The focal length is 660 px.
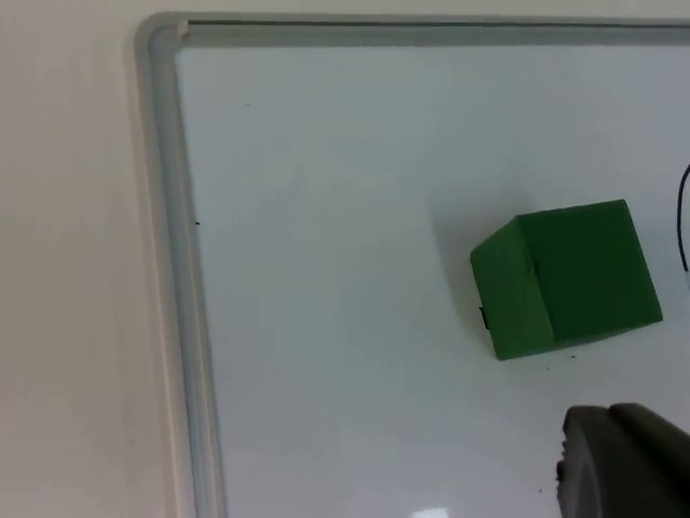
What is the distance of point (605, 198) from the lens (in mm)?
326

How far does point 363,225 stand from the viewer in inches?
11.51

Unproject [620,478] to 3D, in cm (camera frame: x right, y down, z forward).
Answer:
(3.7, 2.8, 9.1)

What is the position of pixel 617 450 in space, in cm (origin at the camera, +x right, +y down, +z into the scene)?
(4.0, 2.7, 9.9)

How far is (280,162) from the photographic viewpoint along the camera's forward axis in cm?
29.2

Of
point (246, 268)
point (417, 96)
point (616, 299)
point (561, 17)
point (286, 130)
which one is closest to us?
point (616, 299)

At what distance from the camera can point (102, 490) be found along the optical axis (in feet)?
0.786

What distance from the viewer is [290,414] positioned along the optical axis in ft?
0.859

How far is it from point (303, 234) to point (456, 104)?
0.104 m

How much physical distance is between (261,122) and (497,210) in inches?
4.57

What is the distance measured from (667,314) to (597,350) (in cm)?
4.3

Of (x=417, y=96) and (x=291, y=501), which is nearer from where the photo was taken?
(x=291, y=501)

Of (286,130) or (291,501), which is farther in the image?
(286,130)

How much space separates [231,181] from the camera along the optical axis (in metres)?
0.284

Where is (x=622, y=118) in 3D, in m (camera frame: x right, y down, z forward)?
(0.140, -0.078, 0.343)

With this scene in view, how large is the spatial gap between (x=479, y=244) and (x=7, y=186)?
194 millimetres

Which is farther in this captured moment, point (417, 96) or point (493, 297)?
point (417, 96)

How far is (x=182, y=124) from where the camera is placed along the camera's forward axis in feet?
0.938

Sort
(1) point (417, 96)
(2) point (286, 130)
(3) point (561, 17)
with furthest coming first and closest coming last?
(3) point (561, 17) → (1) point (417, 96) → (2) point (286, 130)

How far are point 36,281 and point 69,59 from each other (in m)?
0.098

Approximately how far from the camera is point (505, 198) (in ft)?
1.027

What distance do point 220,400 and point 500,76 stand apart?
0.208 metres

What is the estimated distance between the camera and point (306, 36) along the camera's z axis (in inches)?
12.30
